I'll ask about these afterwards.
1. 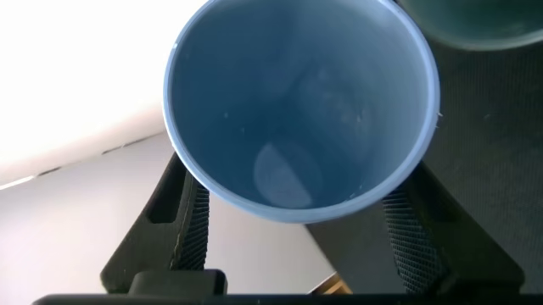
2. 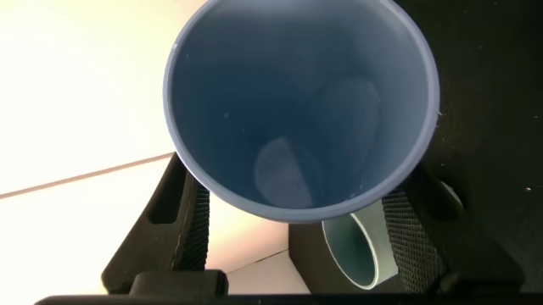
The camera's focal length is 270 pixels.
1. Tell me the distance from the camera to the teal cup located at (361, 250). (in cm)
around 25.4 centimeters
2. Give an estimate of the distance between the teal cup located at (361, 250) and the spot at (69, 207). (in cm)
around 48.7 centimeters
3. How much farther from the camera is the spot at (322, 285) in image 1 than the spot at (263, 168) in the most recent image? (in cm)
30.9 centimeters
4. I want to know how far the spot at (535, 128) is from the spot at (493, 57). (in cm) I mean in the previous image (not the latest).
around 4.9 centimeters
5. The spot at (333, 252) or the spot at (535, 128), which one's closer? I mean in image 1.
the spot at (535, 128)
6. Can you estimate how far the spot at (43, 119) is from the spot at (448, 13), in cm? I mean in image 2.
around 49.0 centimeters
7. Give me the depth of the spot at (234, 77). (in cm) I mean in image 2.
around 10.8 centimeters
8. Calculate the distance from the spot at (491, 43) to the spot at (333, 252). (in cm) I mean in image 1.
around 39.1 centimeters
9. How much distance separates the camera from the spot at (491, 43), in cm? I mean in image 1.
around 9.0 centimeters
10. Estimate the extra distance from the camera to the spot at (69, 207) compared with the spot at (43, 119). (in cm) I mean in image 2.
around 9.1 centimeters
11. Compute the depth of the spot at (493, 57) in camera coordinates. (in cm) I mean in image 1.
around 16.7 centimeters
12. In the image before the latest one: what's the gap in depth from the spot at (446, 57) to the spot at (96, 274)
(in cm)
around 25.2 centimeters
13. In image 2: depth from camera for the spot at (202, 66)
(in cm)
around 9.1 centimeters
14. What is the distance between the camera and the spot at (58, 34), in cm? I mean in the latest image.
around 33.7 centimeters
